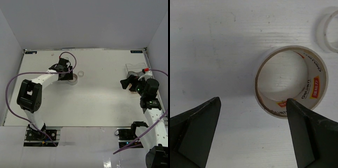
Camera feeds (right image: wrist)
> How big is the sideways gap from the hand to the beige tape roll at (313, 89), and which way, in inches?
Right: 3.0 inches.
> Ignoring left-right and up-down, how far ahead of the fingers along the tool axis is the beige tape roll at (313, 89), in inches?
~1.1 inches.
